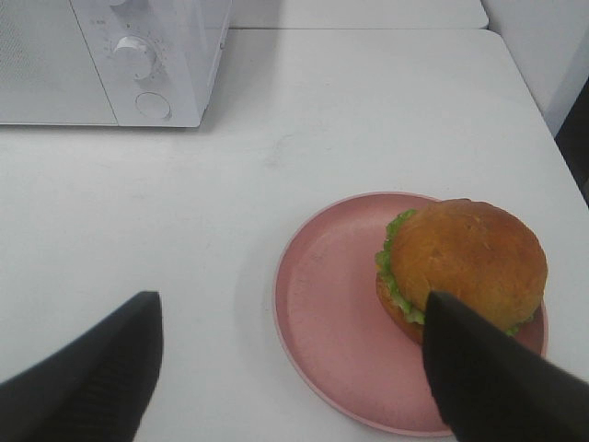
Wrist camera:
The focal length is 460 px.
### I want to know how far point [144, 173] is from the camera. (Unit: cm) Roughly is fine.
50 cm.

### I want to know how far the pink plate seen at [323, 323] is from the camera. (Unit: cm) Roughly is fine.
37 cm.

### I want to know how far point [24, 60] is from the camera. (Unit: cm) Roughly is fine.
47 cm.

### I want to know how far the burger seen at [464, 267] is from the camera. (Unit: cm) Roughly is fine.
30 cm.

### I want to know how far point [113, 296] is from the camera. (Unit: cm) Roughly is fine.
40 cm.

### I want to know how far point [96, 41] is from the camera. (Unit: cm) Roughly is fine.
45 cm.

